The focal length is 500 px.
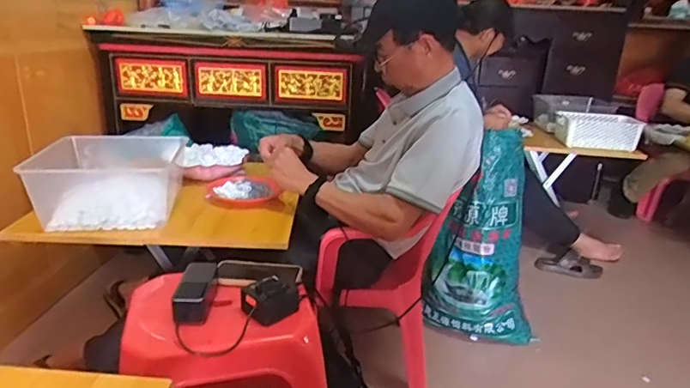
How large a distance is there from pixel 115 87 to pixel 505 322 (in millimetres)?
1478

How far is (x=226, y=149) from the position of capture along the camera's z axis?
4.695ft

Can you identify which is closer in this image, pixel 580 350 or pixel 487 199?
pixel 487 199

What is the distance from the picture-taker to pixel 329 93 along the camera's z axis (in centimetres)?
169.0

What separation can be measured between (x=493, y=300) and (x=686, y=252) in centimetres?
119.5

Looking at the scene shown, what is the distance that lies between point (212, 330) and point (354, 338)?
0.46 metres

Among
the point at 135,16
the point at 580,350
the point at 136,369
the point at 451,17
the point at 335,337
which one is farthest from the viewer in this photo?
the point at 135,16

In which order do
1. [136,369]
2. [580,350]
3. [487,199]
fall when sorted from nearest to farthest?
1. [136,369]
2. [487,199]
3. [580,350]

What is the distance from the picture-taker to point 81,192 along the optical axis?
1060mm

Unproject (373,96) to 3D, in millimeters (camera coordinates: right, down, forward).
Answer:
(113, -382, 1946)

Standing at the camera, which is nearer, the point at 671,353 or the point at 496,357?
the point at 496,357

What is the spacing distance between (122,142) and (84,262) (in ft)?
2.04

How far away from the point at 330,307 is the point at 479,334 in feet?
1.88

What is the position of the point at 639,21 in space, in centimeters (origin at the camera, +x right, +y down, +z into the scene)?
(136.9, -79.9, 230.5)

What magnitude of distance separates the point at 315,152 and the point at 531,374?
0.92 m

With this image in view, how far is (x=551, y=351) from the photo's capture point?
1536mm

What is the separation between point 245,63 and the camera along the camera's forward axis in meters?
1.67

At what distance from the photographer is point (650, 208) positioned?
2301 mm

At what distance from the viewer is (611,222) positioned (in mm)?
2230

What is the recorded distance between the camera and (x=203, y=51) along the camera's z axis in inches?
64.50

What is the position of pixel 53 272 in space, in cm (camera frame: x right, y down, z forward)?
(-92.9, 25.0, 158.2)

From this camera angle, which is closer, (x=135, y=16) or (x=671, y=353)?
(x=671, y=353)

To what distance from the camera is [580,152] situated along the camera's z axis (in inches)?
71.93
